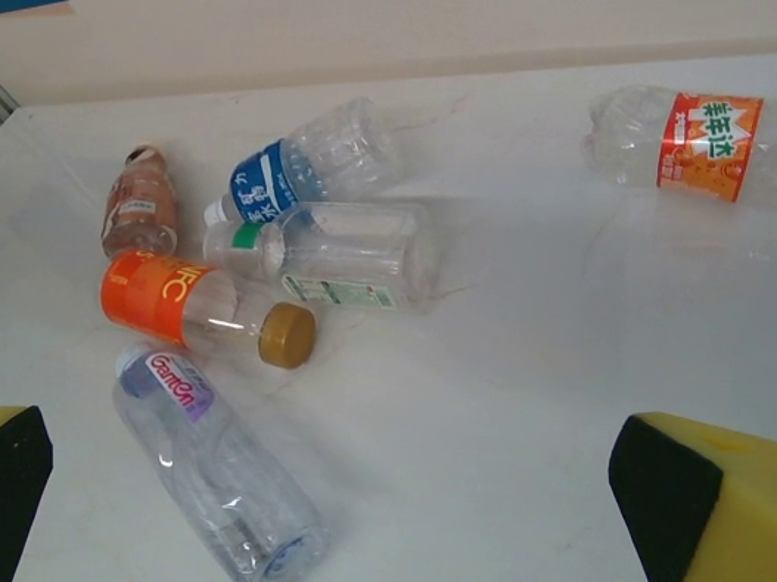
Is the orange label seen at (x=709, y=128) on the left or right of the gripper as seen in the photo?
Right
Moving forward 20 inches along where it's aimed, does the hand stay short of the orange label seen at (x=709, y=128)?
No
Advance the TCP 12 inches along its approach direction: would it remain short of the brown cap seen at (x=286, y=342)?
No
